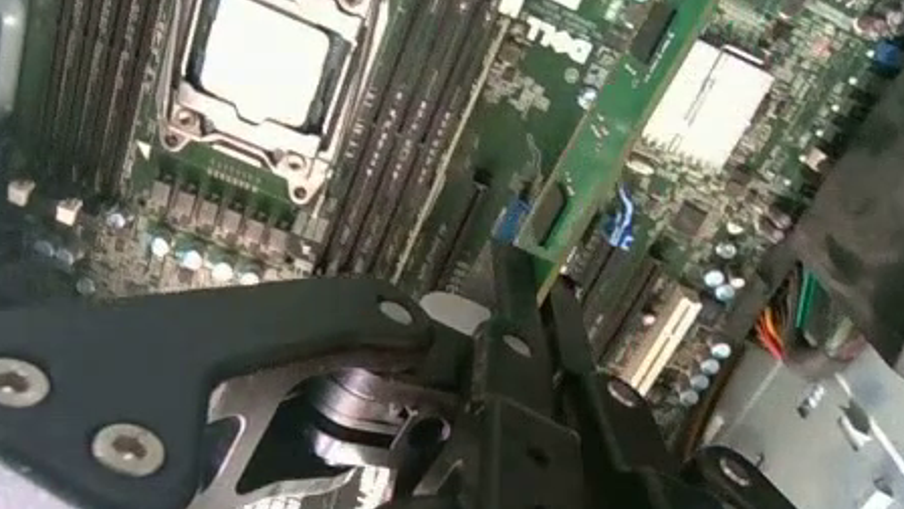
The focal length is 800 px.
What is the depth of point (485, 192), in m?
0.328
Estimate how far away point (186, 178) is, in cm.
33.7
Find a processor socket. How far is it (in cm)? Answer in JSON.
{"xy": [279, 29], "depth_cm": 30.0}
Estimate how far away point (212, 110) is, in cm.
31.6
